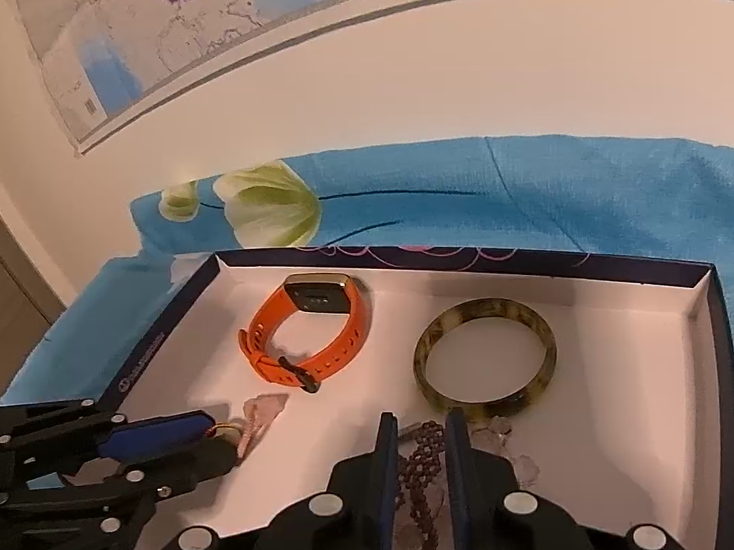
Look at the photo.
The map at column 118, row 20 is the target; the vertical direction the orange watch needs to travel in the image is up.
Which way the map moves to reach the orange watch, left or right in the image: right.
